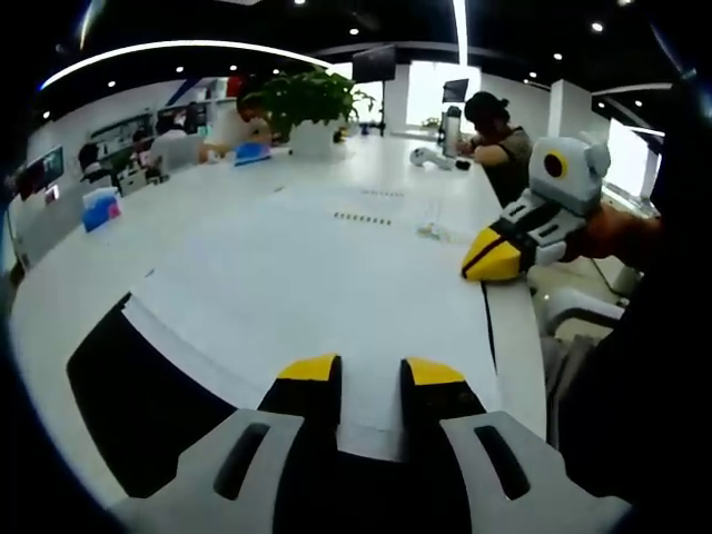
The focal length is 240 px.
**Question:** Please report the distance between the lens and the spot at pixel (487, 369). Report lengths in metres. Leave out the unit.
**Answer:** 0.118

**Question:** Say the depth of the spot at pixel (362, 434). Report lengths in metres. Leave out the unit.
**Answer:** 0.088

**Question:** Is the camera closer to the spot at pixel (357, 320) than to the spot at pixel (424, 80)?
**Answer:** yep

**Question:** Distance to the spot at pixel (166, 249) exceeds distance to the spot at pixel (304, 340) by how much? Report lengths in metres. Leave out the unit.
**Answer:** 0.079

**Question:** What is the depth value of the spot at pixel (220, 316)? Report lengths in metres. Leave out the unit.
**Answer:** 0.142

